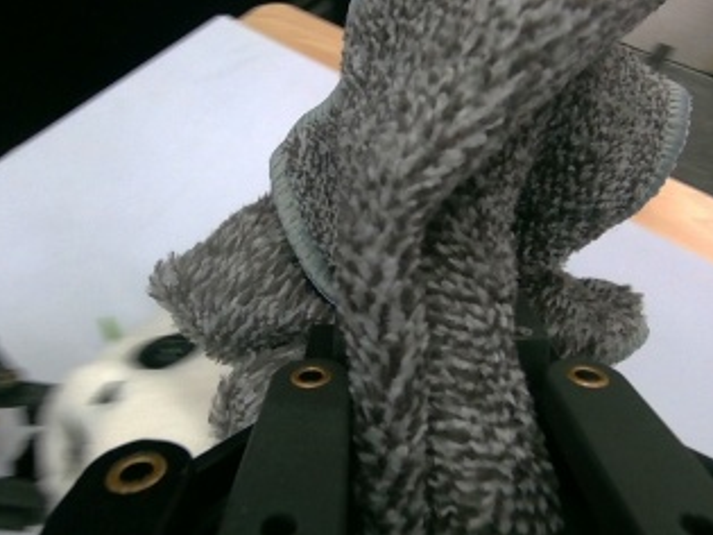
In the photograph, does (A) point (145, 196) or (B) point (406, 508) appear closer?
(B) point (406, 508)

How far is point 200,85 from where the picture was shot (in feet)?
1.37

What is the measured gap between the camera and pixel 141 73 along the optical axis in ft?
1.42

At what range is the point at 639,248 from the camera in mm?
302

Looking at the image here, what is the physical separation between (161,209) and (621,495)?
35.1cm

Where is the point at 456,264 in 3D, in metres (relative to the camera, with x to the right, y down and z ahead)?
(0.015, -0.001, 0.073)

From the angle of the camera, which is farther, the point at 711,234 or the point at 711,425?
the point at 711,234

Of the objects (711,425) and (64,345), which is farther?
(64,345)

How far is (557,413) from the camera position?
0.07m

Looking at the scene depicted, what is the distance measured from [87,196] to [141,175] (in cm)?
4.0

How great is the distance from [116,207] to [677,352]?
374 millimetres

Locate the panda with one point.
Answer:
(127, 395)

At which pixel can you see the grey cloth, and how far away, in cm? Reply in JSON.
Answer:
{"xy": [444, 225], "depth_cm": 7.3}

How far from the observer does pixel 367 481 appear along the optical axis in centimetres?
6.6

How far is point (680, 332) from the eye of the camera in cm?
27.0

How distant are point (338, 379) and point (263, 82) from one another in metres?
0.39

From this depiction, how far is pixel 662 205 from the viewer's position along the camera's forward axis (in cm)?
33.4

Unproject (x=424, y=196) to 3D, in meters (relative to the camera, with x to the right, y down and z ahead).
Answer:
(0.009, -0.010, 0.067)

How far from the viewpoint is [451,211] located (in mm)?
74
